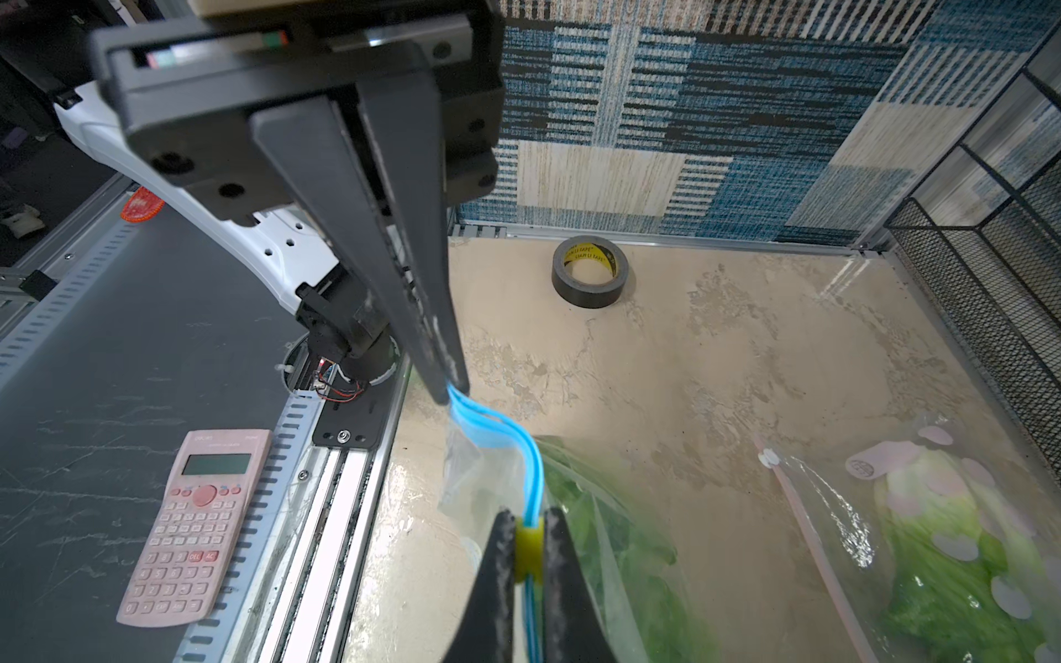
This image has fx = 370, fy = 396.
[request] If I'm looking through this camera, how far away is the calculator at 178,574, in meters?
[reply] about 0.325 meters
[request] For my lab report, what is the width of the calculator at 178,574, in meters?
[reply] about 0.080 meters
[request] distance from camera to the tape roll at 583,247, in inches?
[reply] about 21.8 inches
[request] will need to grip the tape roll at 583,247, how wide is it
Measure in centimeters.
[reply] about 10.6 centimeters
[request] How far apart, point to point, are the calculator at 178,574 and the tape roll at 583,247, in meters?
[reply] about 0.551 meters
